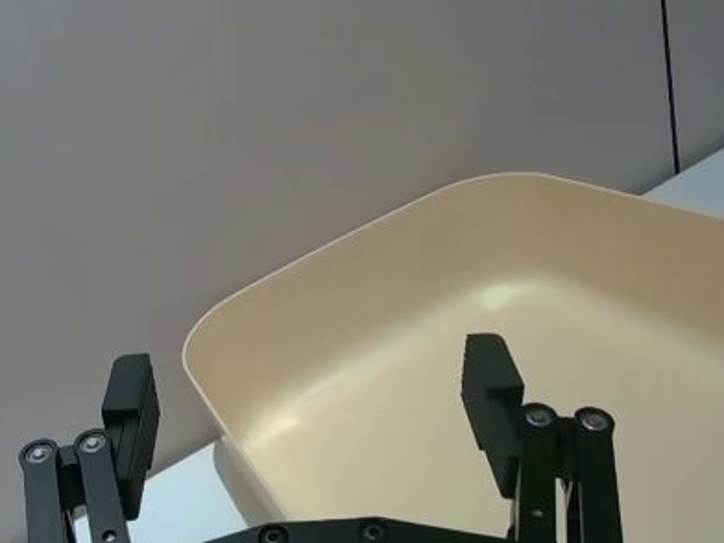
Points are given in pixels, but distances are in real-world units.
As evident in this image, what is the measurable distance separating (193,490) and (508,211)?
0.250 meters

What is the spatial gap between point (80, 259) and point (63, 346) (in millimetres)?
46

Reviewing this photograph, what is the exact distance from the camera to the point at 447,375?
1.332 feet

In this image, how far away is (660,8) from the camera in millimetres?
533

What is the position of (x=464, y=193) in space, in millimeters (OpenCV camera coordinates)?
(61, -48, 451)

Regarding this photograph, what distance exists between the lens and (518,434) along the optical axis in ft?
0.524

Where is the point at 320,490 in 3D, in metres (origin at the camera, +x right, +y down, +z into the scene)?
(-0.020, 0.102, 0.344)

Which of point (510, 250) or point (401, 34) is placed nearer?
point (401, 34)

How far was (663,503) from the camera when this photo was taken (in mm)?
320

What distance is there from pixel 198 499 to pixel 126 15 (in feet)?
0.783

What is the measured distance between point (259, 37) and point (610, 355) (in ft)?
0.811

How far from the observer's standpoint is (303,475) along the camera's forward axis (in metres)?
0.353

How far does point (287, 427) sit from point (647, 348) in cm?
19.4

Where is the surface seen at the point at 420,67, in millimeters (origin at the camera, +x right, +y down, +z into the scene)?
(33, -119, 425)

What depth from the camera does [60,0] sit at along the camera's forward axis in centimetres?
29.8

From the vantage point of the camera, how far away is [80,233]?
1.104 feet

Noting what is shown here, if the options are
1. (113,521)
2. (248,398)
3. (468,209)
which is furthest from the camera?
(468,209)

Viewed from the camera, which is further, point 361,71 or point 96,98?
point 361,71

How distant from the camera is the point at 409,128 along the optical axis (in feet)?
1.426

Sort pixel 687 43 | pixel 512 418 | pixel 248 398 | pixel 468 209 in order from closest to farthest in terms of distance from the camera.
pixel 512 418
pixel 248 398
pixel 468 209
pixel 687 43

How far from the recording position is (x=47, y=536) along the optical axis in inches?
5.37

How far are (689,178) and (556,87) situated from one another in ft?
0.456

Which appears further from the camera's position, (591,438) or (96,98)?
(96,98)
